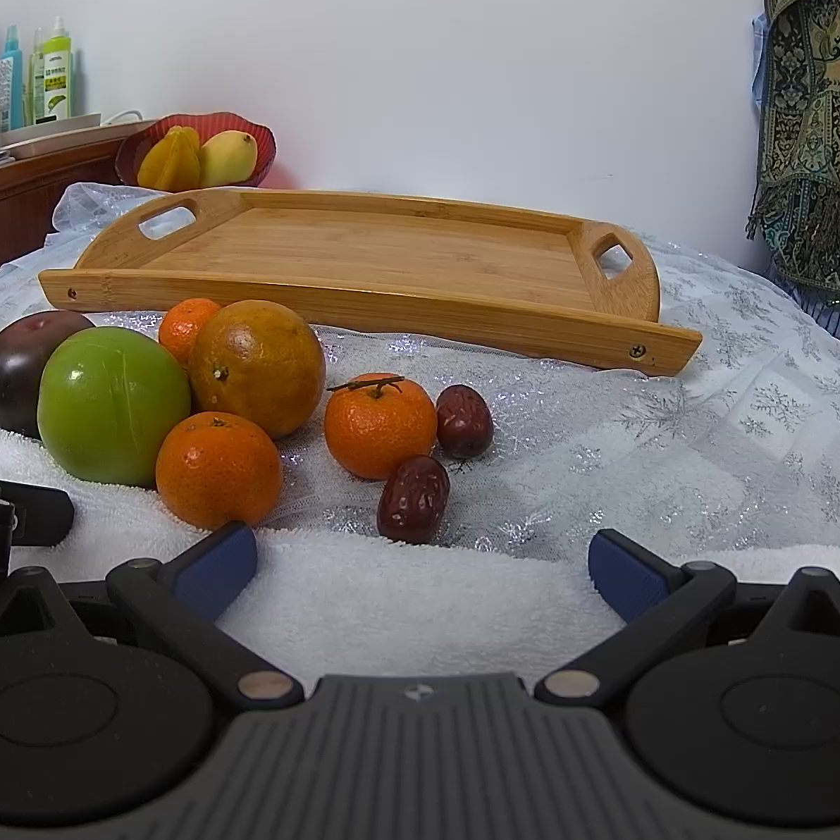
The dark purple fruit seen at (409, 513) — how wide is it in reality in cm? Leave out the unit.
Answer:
2.0
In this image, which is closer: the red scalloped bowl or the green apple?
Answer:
green apple
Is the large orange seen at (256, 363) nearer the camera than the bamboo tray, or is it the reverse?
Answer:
large orange
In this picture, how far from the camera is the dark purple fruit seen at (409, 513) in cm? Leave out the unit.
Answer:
15.7
